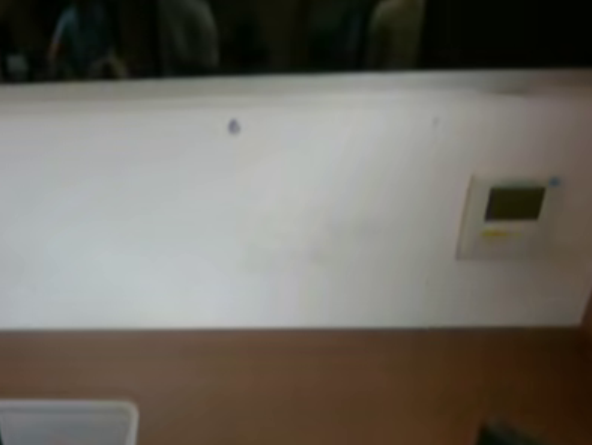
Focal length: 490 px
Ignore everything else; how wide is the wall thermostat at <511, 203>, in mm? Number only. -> 135
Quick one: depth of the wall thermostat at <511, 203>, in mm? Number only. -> 712
